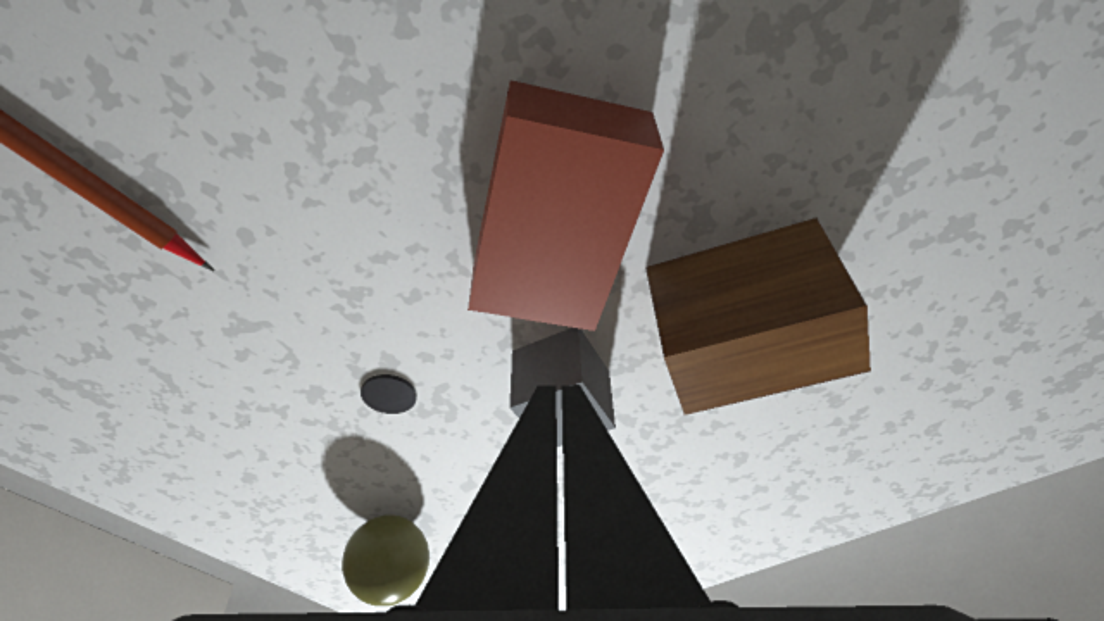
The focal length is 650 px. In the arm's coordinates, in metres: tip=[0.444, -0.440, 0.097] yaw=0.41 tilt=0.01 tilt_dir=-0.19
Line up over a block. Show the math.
Block: pixel (561, 204)
Where the gripper would land: (553, 203)
Gap right in the picture ≈ 0.002 m
Gap up in the picture ≈ -0.001 m
Picture right, in the arm's axes = (cos(yaw), sin(yaw)) = (cos(0.41), sin(0.41)) = (0.917, 0.399)
Picture up, in the arm's axes = (-sin(yaw), cos(yaw)) = (-0.399, 0.917)
Move = gap right * picture right + gap up * picture up = 0.002 * (0.917, 0.399) + (-0.001) * (-0.399, 0.917) = (0.002, 0.000) m
New position = tip + move = (0.444, -0.440) + (0.002, 0.000) = (0.446, -0.440) m
Distance to move = sqrt(0.002^2 + 0.000^2) = 0.002 m
Lined up before the move (within 0.02 m)? 0.002 < 0.02, so yes
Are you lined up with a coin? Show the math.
Coin: pixel (388, 394)
Where the gripper would land: (553, 203)
Gap right in the picture ≈ -0.066 m
Gap up in the picture ≈ -0.098 m
Picture right, in the arm's axes = (cos(yaw), sin(yaw)) = (cos(0.41), sin(0.41)) = (0.917, 0.399)
Picture up, in the arm's axes = (-sin(yaw), cos(yaw)) = (-0.399, 0.917)
Move = gap right * picture right + gap up * picture up = -0.066 * (0.917, 0.399) + (-0.098) * (-0.399, 0.917) = (-0.021, -0.116) m
New position = tip + move = (0.444, -0.440) + (-0.021, -0.116) = (0.423, -0.556) m
Distance to move = sqrt((-0.021)^2 + (-0.116)^2) = 0.118 m
Lined up (within 0.02 m)? 0.118 >= 0.02, so no
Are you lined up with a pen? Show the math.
Pen: pixel (94, 188)
Where the gripper would land: (553, 203)
Gap right in the picture ≈ -0.132 m
Gap up in the picture ≈ 0.000 m
Picture right, in the arm's axes = (cos(yaw), sin(yaw)) = (cos(0.41), sin(0.41)) = (0.917, 0.399)
Picture up, in the arm's axes = (-sin(yaw), cos(yaw)) = (-0.399, 0.917)
Move = gap right * picture right + gap up * picture up = -0.132 * (0.917, 0.399) + 0.000 * (-0.399, 0.917) = (-0.121, -0.053) m
New position = tip + move = (0.444, -0.440) + (-0.121, -0.053) = (0.323, -0.493) m
Distance to move = sqrt((-0.121)^2 + (-0.053)^2) = 0.132 m
Lined up (within 0.02 m)? 0.132 >= 0.02, so no
